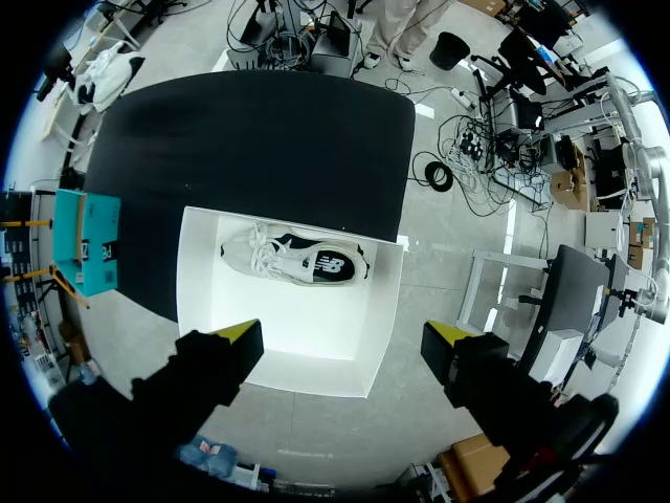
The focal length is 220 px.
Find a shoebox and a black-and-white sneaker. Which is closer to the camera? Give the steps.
Shoebox: at (327, 334), depth: about 48.2 cm
Black-and-white sneaker: at (273, 252), depth: about 38.4 cm
Depths: 38.4 < 48.2
Answer: black-and-white sneaker
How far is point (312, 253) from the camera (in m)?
0.373
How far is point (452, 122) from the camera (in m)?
1.241
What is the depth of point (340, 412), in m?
1.338
